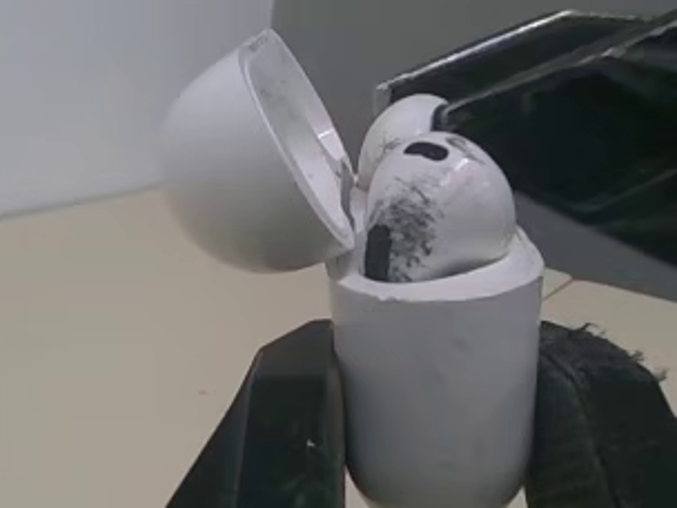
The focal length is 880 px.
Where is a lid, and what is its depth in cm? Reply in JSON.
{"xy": [232, 154], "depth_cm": 7.7}
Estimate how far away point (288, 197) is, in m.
0.077
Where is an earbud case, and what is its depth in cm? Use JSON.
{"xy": [424, 411], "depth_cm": 7.7}
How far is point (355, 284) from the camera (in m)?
0.078
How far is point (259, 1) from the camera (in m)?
0.859
